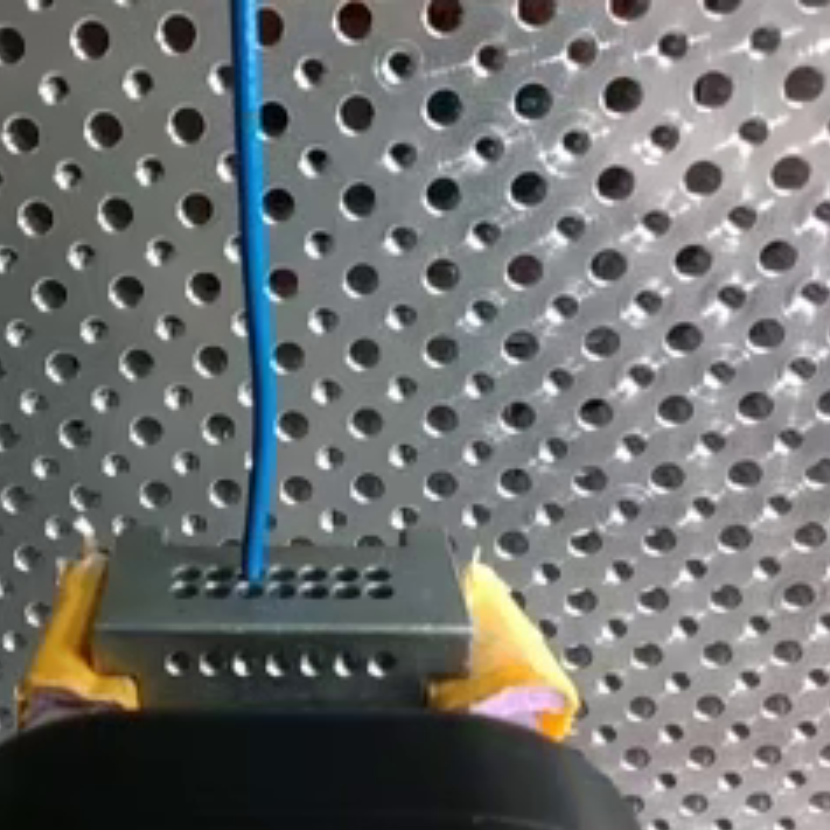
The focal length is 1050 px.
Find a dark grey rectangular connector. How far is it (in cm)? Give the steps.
Position in the image: (337, 635)
Endpoints: (99, 618), (467, 618)
Size in the image = 467 - 99 = 368 px
Physical size ≈ 4.0 cm
Distance = focal length × physical size / size in the image = 1050 × 4.0 / 368 = 11.4 cm
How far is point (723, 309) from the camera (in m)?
0.264
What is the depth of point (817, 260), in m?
0.257
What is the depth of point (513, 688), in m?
0.113
